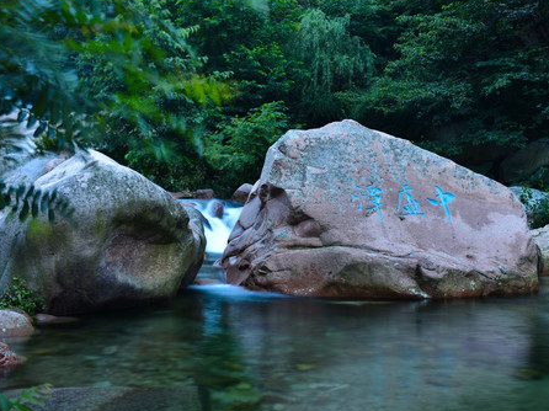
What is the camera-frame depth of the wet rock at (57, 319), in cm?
524.2
